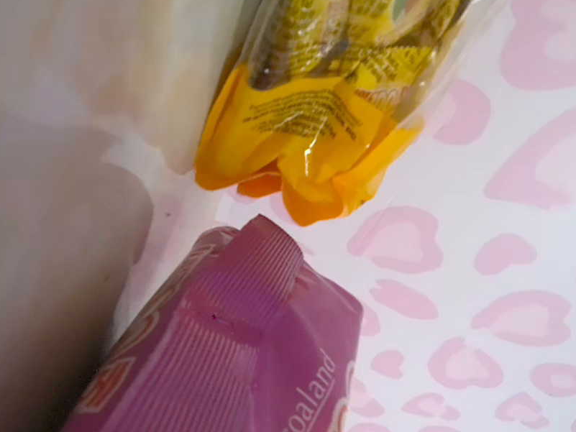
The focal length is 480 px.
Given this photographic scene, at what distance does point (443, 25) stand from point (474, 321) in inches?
10.70

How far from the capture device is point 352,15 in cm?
13.4

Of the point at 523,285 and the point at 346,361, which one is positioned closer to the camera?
the point at 346,361

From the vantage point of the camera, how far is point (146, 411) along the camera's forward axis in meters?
0.089

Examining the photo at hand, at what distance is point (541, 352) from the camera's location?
1.195ft

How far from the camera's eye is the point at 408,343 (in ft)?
1.294

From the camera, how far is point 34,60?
57mm

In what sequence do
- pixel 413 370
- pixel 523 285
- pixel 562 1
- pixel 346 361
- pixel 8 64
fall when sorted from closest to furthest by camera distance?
pixel 8 64 < pixel 346 361 < pixel 562 1 < pixel 523 285 < pixel 413 370

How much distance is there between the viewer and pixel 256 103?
6.05 inches

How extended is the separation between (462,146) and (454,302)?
0.121m

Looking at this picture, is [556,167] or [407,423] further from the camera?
[407,423]

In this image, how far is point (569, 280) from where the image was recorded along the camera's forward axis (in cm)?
32.1

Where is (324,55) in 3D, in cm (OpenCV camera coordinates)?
(1.0, -4.1, 14.4)

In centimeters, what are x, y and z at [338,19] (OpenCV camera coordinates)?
(1.3, -4.7, 13.5)

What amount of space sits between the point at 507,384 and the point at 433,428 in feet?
0.315

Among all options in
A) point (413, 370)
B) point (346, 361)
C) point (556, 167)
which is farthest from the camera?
point (413, 370)

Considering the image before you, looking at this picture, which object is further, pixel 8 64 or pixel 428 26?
pixel 428 26

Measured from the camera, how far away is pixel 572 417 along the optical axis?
0.398 m

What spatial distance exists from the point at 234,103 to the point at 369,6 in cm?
4.7

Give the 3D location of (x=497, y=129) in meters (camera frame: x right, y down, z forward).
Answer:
(0.113, -0.042, 0.276)

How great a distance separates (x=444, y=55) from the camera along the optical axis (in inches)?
5.80

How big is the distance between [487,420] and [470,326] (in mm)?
123
